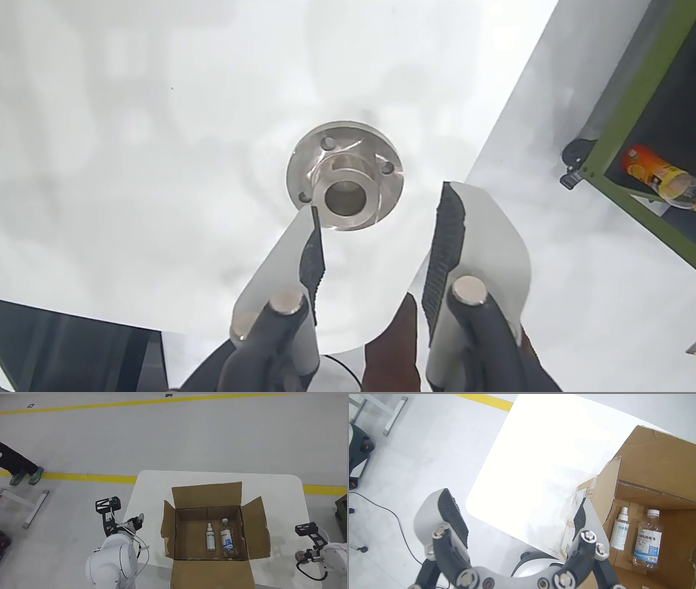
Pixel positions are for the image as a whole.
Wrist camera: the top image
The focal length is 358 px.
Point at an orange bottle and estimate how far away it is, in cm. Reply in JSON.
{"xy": [667, 183], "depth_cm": 66.5}
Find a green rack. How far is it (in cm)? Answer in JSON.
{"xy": [671, 22], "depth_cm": 62.5}
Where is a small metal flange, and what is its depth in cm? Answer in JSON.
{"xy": [342, 187], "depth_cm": 15.6}
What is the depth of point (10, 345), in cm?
61.4
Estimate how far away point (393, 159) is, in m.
0.163
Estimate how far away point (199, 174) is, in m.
0.172
